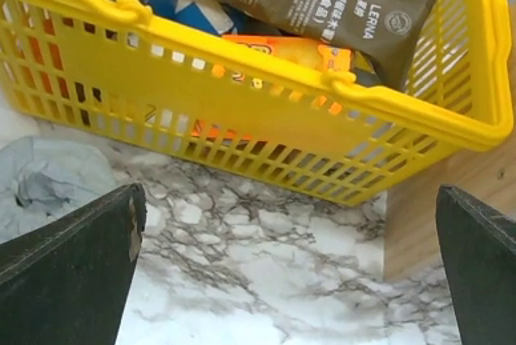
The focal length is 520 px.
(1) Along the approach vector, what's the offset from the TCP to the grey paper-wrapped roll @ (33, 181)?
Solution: 139 millimetres
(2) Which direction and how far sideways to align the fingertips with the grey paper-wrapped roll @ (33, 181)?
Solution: 201 millimetres to the left
